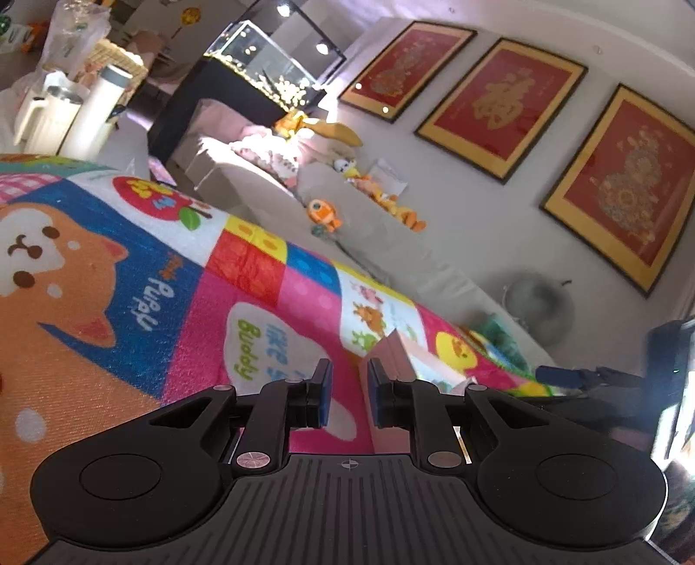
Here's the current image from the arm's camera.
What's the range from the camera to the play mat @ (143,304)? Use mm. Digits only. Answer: 205
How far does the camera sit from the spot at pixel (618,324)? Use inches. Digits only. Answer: 40.1
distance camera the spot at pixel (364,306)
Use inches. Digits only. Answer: 20.2
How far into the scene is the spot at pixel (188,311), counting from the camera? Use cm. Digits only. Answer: 24.2
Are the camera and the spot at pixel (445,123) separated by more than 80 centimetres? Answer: Yes
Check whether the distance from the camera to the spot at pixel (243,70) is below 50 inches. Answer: No
